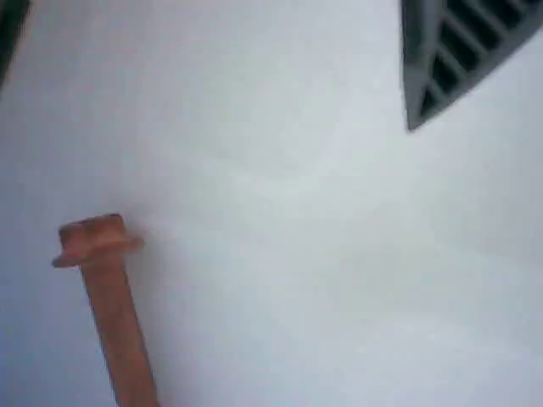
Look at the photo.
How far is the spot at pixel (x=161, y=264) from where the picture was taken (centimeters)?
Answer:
Its depth is about 17.2 cm.
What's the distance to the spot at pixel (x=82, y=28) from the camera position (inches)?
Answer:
Maybe 7.3 in.
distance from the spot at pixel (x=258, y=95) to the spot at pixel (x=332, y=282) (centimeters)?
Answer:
9.9 cm
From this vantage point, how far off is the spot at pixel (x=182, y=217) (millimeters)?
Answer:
It's roughly 177 mm from the lens.
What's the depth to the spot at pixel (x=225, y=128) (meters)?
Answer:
That's 0.188 m.
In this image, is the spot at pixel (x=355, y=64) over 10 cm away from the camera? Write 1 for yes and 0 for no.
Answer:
1
